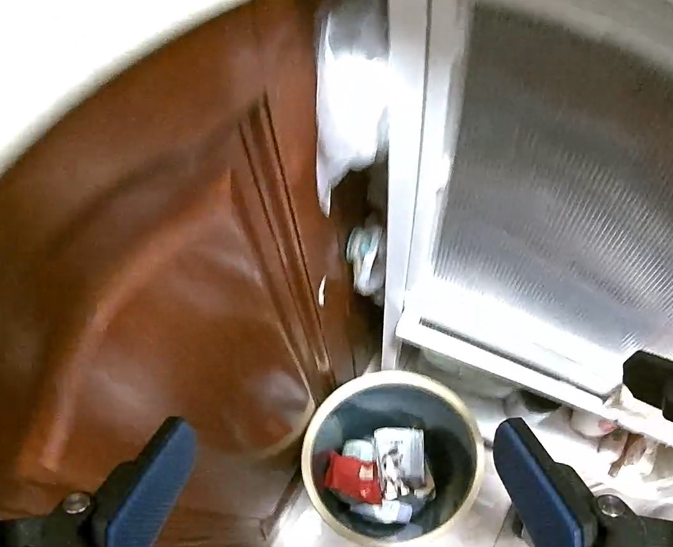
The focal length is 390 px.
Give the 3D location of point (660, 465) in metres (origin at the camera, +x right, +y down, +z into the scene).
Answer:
(0.522, 0.288, 0.410)

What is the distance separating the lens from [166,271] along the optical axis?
171mm

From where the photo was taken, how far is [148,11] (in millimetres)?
90

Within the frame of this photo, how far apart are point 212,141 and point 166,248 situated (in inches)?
2.05

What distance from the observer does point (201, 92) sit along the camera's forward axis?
0.467 ft

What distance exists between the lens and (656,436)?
276 millimetres

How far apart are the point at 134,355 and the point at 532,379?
0.344 metres

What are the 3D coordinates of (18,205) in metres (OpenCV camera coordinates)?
(-0.092, -0.023, 0.085)

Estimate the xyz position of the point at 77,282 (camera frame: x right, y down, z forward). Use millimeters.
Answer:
(-94, 1, 121)

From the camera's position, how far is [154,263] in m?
0.161

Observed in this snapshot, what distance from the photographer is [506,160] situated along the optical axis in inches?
8.57

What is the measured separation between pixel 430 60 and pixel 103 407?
0.237 meters

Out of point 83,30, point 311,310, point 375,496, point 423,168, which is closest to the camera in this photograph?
point 83,30

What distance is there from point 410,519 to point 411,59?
2.157 feet

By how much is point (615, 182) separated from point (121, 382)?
285mm

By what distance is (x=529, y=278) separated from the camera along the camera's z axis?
0.937ft

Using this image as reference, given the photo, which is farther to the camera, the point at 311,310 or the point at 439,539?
the point at 439,539

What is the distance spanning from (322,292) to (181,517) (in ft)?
0.785

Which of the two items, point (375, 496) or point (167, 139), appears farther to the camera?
point (375, 496)

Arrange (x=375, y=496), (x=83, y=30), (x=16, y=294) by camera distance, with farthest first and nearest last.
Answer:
(x=375, y=496), (x=16, y=294), (x=83, y=30)

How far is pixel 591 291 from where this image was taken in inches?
10.07

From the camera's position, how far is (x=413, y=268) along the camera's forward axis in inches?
12.99

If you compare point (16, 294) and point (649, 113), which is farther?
point (649, 113)
